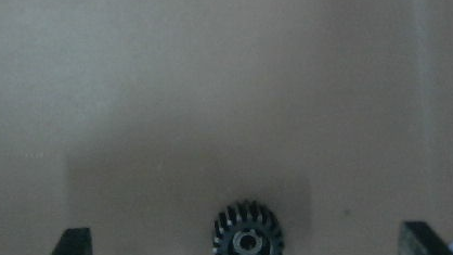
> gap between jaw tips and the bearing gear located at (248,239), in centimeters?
I'd put it at 0.4 centimeters.
